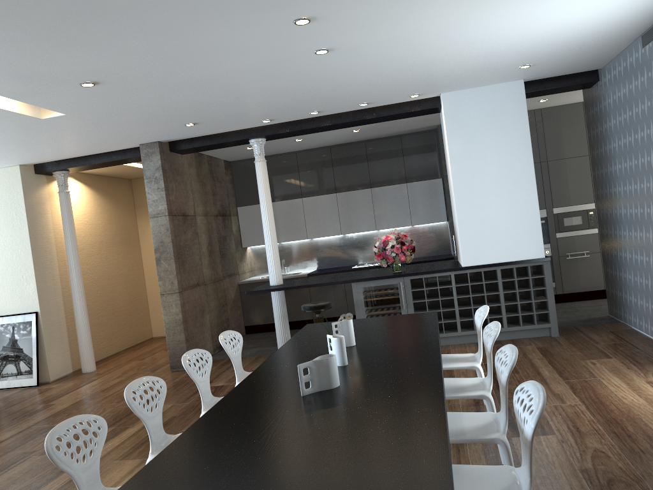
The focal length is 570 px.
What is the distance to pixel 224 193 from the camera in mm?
9434

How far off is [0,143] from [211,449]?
17.8 ft

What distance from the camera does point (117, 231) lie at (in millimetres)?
9876

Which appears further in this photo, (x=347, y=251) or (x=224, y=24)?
(x=347, y=251)

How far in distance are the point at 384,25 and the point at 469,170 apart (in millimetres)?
2899

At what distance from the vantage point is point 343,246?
10018mm

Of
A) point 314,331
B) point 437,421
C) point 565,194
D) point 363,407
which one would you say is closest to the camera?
point 437,421

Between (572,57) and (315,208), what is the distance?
4938 mm

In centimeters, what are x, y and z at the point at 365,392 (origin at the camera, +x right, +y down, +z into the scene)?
(19, 74, 285)

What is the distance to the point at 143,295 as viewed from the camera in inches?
412

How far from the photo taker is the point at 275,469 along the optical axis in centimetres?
205

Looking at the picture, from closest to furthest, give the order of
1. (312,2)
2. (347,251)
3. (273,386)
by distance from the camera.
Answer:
(273,386)
(312,2)
(347,251)

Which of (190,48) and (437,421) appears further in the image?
(190,48)

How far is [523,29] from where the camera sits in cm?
465

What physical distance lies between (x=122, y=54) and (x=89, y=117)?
1.88 m

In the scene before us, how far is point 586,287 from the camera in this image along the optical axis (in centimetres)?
859

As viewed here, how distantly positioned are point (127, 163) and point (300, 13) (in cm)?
518

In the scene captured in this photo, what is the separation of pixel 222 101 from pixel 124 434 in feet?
10.8

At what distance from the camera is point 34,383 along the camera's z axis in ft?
24.9

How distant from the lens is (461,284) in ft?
22.3

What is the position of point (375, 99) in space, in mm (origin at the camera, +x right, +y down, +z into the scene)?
(561, -1675, 6502)

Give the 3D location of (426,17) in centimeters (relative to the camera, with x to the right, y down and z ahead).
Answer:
(72, -164, 407)

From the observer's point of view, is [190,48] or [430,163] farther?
[430,163]
